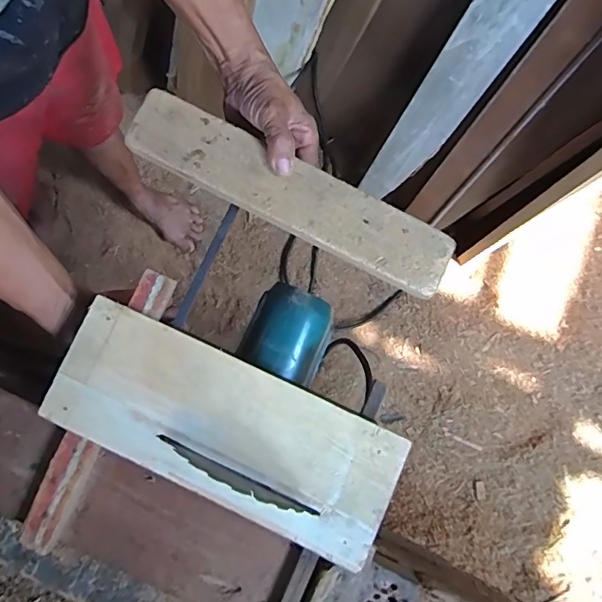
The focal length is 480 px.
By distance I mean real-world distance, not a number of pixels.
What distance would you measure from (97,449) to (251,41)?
1.398 ft

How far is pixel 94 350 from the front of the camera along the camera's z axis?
1.540 ft

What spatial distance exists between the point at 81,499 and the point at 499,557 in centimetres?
113.6

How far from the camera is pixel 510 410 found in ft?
4.330

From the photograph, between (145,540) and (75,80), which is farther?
(75,80)

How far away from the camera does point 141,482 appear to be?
49.4cm

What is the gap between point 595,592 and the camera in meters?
1.302

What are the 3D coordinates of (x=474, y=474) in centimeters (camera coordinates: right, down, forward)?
(43.2, 43.2, 128.9)

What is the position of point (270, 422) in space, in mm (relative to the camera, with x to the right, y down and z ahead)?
(-31, 118, 481)

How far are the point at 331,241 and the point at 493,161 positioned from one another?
686 mm

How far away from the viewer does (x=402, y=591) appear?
502 mm

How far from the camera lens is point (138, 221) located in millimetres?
1223

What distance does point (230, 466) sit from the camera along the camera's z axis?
1.541ft

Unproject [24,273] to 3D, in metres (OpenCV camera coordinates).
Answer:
(-0.272, -0.027, 0.455)

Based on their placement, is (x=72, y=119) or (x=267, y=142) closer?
(x=267, y=142)

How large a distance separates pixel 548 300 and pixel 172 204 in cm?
101.0

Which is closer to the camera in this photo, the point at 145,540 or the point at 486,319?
the point at 145,540

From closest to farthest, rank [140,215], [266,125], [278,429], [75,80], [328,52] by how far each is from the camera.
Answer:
[266,125] → [278,429] → [75,80] → [328,52] → [140,215]

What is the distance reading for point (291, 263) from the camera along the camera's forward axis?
48.86 inches

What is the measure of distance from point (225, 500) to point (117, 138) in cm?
75.8

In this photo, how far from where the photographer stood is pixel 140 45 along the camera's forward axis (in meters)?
1.058

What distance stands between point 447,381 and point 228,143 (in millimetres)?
1017

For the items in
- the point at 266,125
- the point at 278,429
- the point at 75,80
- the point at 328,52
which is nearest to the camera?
the point at 266,125
